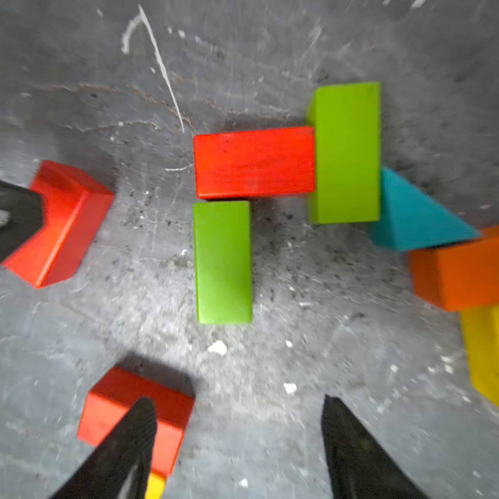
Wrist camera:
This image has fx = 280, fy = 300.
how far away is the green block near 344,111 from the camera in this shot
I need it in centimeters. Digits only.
13.1
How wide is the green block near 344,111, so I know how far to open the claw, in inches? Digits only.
1.2
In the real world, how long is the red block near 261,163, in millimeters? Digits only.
59
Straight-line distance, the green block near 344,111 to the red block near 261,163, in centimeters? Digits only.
4.4
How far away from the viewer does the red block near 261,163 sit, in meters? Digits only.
0.137
